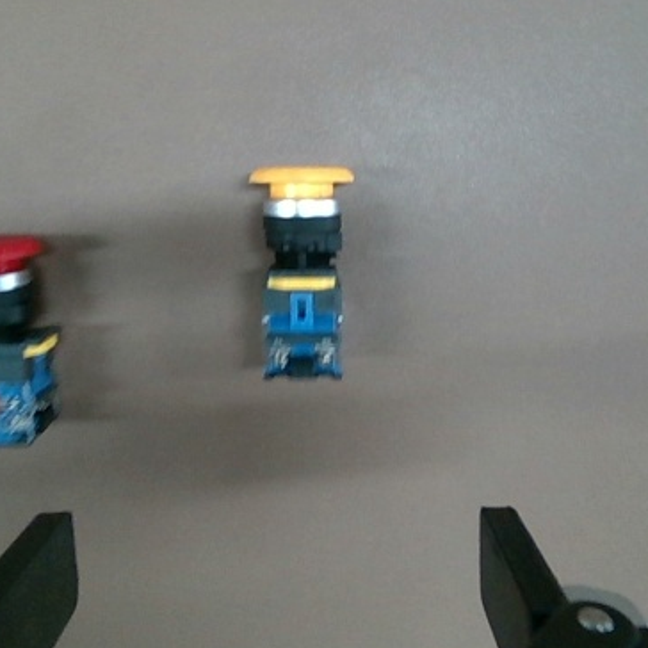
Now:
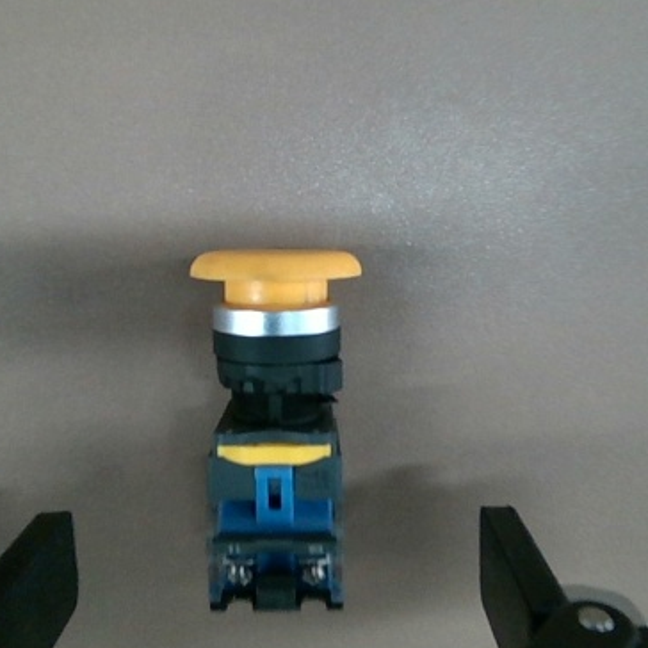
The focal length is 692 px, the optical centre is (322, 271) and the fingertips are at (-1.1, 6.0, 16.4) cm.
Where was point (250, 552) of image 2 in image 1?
[286, 345]
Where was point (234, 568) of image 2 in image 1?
[277, 356]
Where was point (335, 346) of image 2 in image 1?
[338, 224]
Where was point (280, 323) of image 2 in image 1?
[304, 208]
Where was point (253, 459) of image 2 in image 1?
[289, 286]
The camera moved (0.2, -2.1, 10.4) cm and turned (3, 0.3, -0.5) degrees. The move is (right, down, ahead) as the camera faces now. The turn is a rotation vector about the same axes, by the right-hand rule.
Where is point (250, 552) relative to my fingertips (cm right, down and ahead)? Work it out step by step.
Match in image 1: (286, 345)
Lens distortion: small
With the camera's turn undone = (286, 345) rotated by (-3, -0.3, 0.5) degrees = (281, 382)
Shift in y = 382 - 552 = -170 px
Pixels from centre = 382 - 271 = 111 px
Depth = (focal length · move down - pixels from centre · move ahead) / shift = (692 · (-2.1) - 111 · 10.4) / (-170) = (-1453.2 - 1154.4) / (-170) = -2607.6 / (-170) = 15.3 cm
Right of the camera = (x - centre x) · depth / focal length = (250 - 322) · 15.3 / 692 = -1.6 cm
Down from the camera = (y - centre y) · depth / focal length = (552 - 271) · 15.3 / 692 = 6.2 cm
From the fingertips = (right, down, depth) - fingertips = (-1.6, 6.2, 15.3) - (-1.1, 6.0, 16.4) = (-0.5, 0.2, -1.1) cm
Would the fingertips close on that exact spot? yes
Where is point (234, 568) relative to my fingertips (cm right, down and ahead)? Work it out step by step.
Match in image 1: (277, 356)
Lens distortion: small
With the camera's turn undone = (277, 356) rotated by (-3, -0.3, 0.5) degrees = (272, 393)
Shift in y = 393 - 568 = -175 px
Pixels from centre = 393 - 271 = 122 px
Depth = (focal length · move down - pixels from centre · move ahead) / shift = (692 · (-2.1) - 122 · 10.4) / (-175) = (-1453.2 - 1268.8) / (-175) = -2722 / (-175) = 15.6 cm
Right of the camera = (x - centre x) · depth / focal length = (234 - 322) · 15.6 / 692 = -2.0 cm
Down from the camera = (y - centre y) · depth / focal length = (568 - 271) · 15.6 / 692 = 6.7 cm
From the fingertips = (right, down, depth) - fingertips = (-2.0, 6.7, 15.6) - (-1.1, 6.0, 16.4) = (-0.9, 0.7, -0.8) cm
Would the fingertips close on that exact spot? yes
